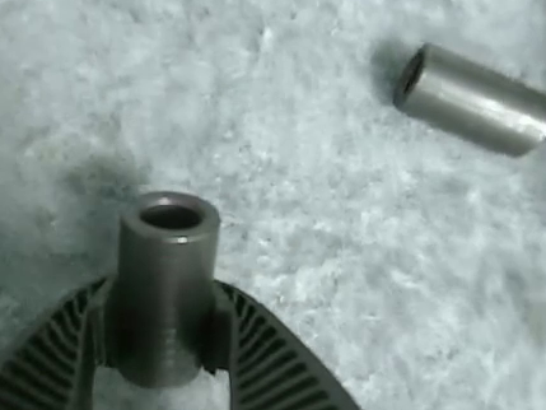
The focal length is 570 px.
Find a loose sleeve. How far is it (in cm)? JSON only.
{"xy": [474, 99], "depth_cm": 13.9}
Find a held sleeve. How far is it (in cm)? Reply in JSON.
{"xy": [167, 287], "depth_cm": 9.8}
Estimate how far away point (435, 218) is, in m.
0.14
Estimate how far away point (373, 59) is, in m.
0.15
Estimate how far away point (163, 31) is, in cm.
15.0
